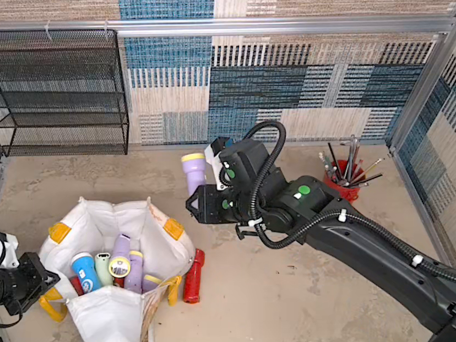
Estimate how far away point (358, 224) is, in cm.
51.3
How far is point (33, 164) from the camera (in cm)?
120.9
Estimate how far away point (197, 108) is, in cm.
117.6
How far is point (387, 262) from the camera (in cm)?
48.4
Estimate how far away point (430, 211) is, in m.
1.12
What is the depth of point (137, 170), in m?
1.19
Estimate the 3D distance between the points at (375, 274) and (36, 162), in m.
0.97
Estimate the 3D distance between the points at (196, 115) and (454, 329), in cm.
88.1
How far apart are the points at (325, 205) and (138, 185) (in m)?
0.68
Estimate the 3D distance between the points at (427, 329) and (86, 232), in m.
0.62
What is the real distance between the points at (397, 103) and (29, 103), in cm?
102.6
